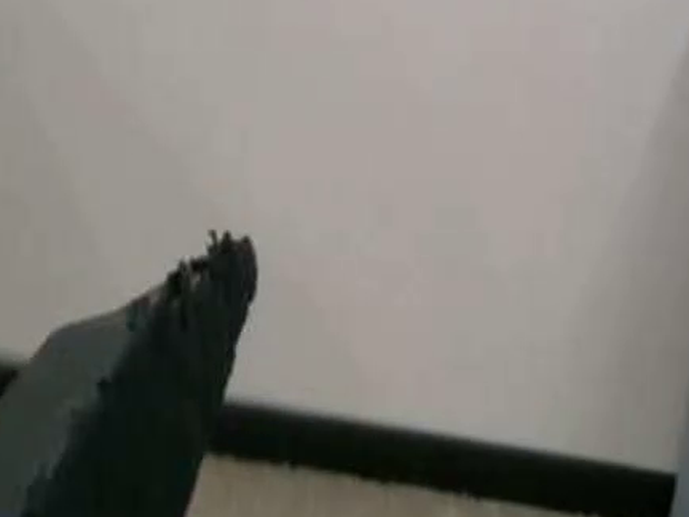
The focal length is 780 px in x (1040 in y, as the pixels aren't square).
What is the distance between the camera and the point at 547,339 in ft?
2.62

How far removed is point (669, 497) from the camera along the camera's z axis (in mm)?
806

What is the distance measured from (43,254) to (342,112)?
0.32m

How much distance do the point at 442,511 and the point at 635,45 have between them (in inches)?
16.24

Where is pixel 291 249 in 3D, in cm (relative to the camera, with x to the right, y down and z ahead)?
(-4.9, -0.7, 82.1)

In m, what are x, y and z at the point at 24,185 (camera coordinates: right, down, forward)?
(-0.305, -0.054, 0.845)

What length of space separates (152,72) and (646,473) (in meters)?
0.60

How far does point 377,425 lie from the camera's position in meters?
0.84

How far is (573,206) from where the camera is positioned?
0.77m

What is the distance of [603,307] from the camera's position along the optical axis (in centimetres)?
78.5

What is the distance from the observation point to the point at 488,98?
0.76 meters

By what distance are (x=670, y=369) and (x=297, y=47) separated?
0.46m

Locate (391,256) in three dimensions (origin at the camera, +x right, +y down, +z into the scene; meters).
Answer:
(0.052, -0.002, 0.808)

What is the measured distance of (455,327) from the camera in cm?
81.3

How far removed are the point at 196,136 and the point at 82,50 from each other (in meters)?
0.12

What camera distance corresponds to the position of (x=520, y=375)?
2.665 ft

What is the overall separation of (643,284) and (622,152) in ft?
0.36

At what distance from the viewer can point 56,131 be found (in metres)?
0.83
